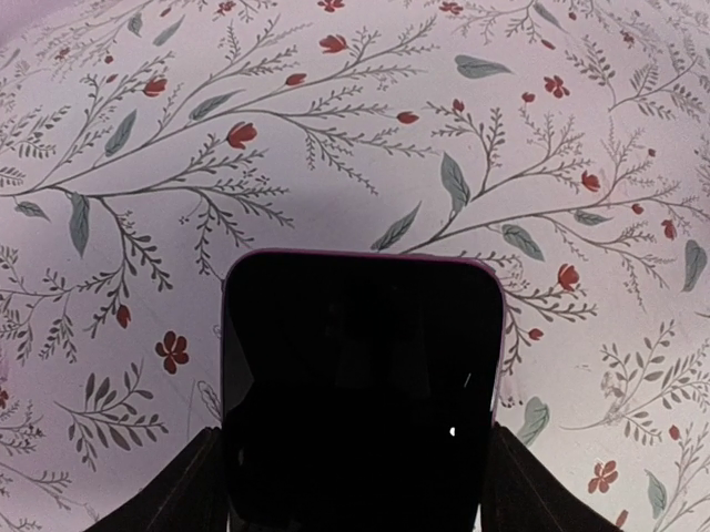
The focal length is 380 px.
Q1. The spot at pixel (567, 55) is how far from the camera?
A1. approx. 18.2 cm

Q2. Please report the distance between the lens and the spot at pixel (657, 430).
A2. approx. 12.6 cm

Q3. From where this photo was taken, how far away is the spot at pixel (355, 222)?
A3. approx. 15.7 cm

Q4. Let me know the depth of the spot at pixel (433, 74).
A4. approx. 17.7 cm

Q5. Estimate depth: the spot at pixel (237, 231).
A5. approx. 15.8 cm

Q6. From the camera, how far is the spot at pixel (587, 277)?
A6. approx. 14.7 cm

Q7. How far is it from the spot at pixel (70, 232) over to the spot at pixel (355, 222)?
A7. approx. 15.0 cm

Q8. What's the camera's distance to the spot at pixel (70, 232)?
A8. approx. 16.2 cm

